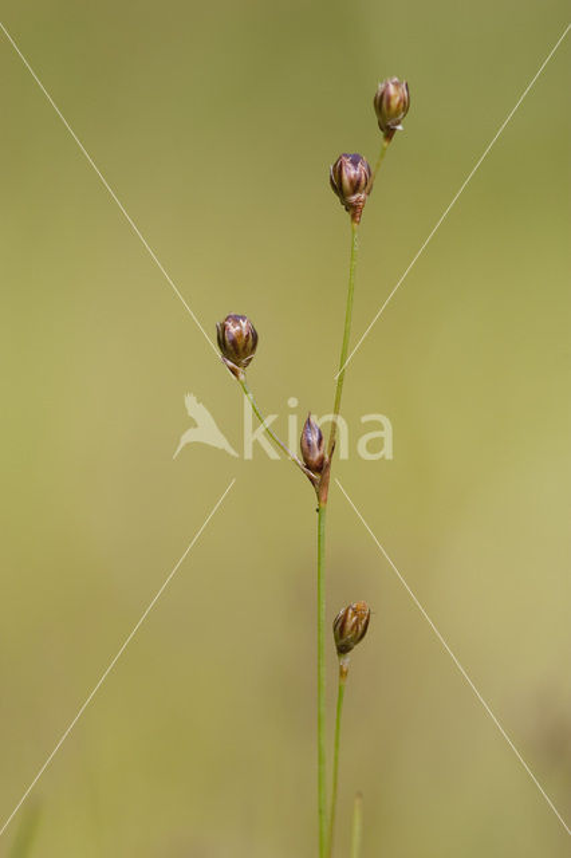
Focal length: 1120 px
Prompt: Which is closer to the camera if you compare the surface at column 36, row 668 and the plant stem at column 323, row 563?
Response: plant stem at column 323, row 563

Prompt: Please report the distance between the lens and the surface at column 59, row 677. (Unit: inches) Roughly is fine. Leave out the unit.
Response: 5

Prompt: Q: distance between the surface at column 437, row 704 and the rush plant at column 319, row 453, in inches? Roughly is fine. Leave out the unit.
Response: 2

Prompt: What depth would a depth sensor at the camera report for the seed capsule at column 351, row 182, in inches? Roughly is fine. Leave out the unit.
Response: 4

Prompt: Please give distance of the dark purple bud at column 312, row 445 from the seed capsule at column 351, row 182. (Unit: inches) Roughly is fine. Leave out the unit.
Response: 1

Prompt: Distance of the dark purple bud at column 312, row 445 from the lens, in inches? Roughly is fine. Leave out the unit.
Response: 3

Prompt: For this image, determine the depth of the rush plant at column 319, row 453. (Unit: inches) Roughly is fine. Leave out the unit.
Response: 3

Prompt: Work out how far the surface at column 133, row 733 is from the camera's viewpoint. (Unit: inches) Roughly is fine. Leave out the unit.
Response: 5

